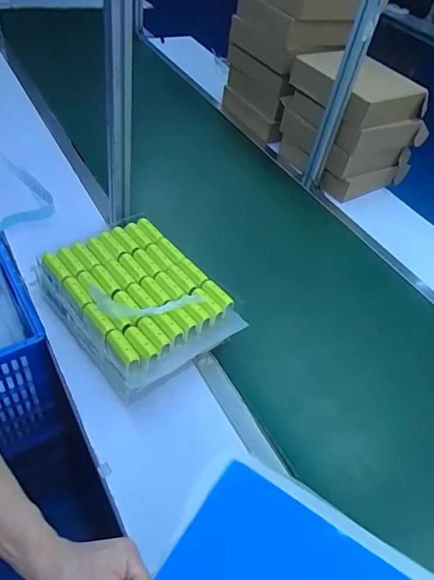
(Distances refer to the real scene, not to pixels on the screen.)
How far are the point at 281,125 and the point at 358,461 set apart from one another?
1127mm

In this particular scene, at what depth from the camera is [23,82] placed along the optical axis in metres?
1.997

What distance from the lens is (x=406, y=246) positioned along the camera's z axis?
1.333 metres

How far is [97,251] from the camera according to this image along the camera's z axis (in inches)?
37.06

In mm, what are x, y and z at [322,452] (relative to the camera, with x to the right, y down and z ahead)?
(209, 322, 870)

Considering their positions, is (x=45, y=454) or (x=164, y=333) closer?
(x=164, y=333)

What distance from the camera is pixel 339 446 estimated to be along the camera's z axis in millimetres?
887

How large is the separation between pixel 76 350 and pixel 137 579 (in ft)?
1.719

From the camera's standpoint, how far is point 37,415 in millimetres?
1094

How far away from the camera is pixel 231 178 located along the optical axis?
167.4 cm

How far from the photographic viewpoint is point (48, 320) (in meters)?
0.928

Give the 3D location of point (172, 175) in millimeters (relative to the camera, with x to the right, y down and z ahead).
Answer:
(-175, -447, 1715)

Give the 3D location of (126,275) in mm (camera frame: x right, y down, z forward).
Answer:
(-188, -30, 913)

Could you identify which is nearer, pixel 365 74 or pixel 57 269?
pixel 57 269

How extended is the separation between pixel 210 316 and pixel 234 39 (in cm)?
126.8

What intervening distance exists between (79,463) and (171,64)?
73.75 inches

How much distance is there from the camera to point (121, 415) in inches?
32.48

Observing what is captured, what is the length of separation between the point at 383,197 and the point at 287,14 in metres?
0.677

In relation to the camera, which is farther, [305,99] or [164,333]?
[305,99]

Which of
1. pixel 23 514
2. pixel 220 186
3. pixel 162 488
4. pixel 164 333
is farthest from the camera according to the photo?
pixel 220 186

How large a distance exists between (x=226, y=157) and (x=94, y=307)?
109.1 centimetres

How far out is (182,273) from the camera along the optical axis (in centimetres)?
92.8

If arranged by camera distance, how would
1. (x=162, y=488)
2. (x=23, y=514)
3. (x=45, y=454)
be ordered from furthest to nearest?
(x=45, y=454) > (x=162, y=488) > (x=23, y=514)
